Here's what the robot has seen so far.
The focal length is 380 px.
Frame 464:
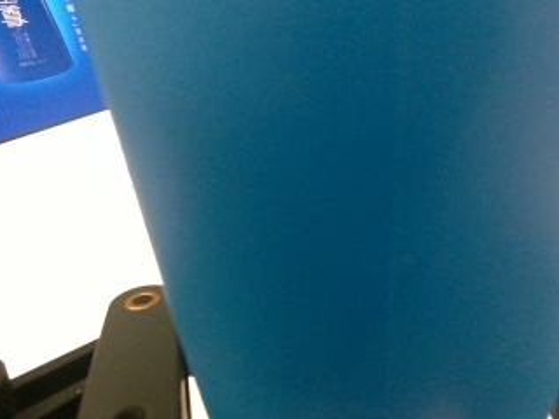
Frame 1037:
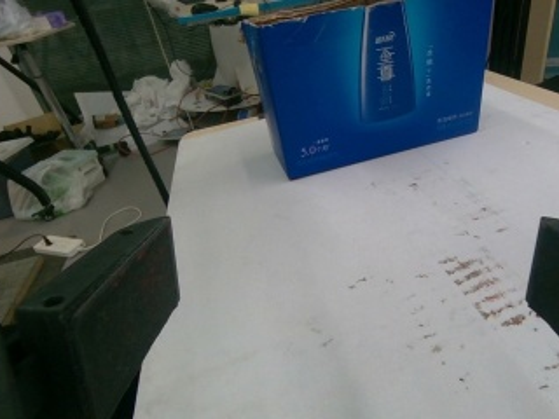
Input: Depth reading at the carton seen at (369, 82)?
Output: roughly 39.4cm
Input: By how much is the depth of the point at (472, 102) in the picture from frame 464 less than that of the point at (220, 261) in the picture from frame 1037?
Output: 30.8cm
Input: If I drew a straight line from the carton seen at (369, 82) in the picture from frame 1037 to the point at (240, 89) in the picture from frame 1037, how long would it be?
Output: roughly 264.7cm
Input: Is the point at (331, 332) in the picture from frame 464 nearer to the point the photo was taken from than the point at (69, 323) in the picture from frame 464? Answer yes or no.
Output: yes
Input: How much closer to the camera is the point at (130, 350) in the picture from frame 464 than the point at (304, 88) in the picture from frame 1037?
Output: 31.3cm
